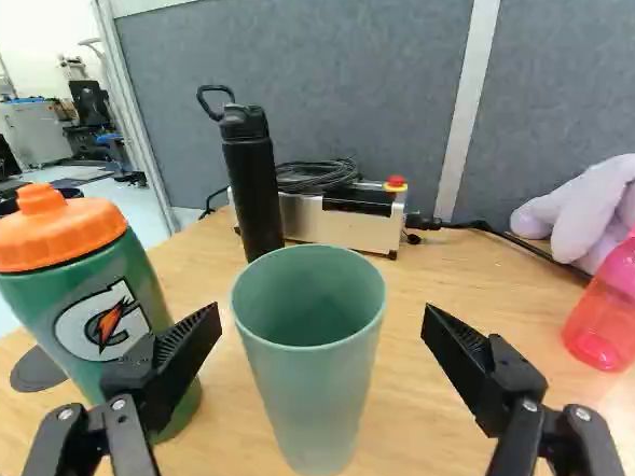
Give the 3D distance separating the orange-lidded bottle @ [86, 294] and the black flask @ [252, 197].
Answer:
0.263 m.
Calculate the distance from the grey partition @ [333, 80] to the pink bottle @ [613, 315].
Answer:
0.566 m.
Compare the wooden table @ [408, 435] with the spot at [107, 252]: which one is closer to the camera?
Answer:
The spot at [107, 252].
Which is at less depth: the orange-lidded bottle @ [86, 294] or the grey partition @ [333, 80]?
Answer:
The orange-lidded bottle.
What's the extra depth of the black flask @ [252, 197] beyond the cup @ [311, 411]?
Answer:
0.257 m.
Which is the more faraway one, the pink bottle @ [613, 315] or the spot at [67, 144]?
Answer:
The spot at [67, 144].
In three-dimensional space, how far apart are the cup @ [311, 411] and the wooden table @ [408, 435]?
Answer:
0.137 m.
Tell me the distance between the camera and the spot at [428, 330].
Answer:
0.169 m.
